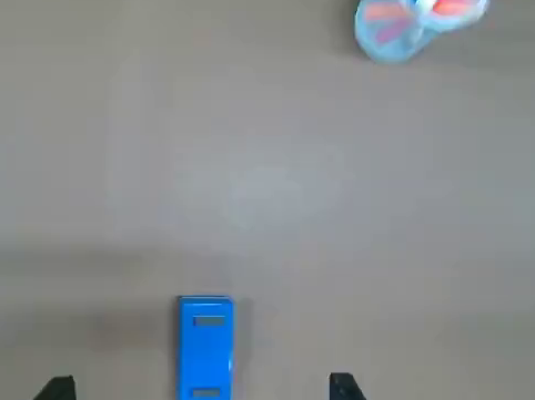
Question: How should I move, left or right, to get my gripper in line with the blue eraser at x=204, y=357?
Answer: Looks like left.

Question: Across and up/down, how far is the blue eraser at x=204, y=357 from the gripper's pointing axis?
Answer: Move the gripper 0.017 m to the left and 0.106 m down.

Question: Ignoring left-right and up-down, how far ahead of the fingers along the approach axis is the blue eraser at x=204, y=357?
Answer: Looks like 0.257 m.

